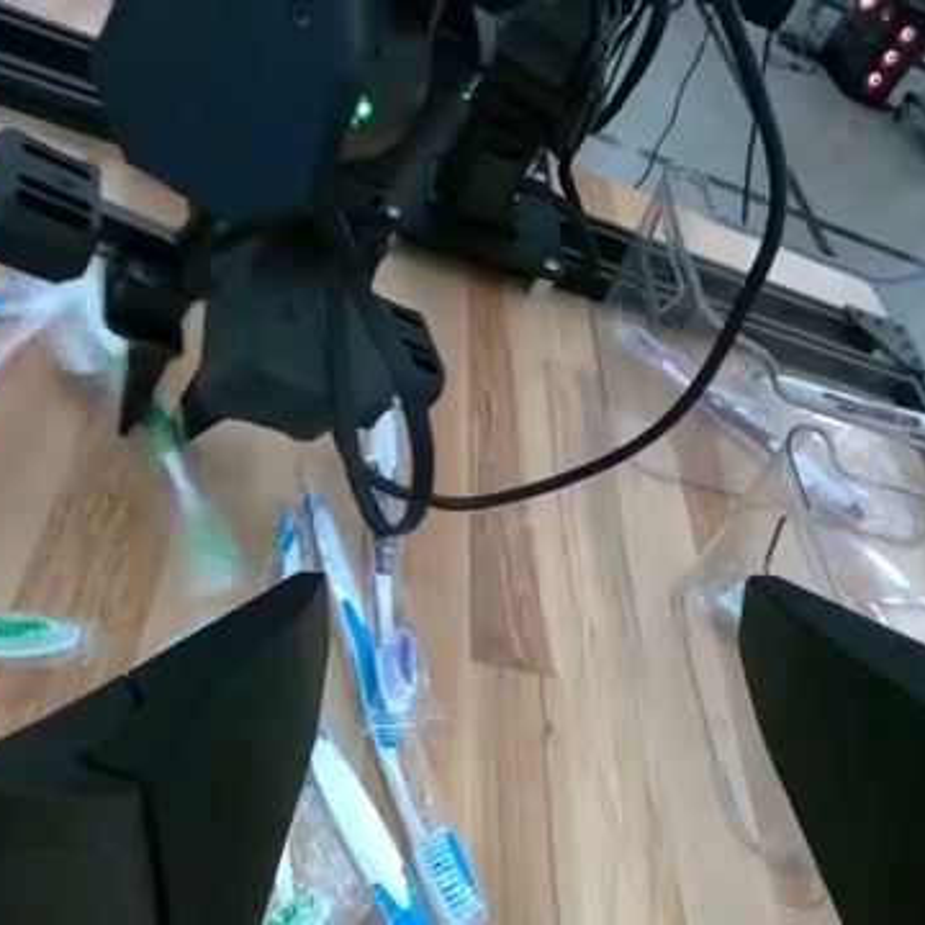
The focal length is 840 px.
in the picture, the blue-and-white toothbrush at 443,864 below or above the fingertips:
below
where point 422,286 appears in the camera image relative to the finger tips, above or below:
above
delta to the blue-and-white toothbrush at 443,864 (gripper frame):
1.4 cm to the left, then 17.3 cm down, then 12.5 cm forward
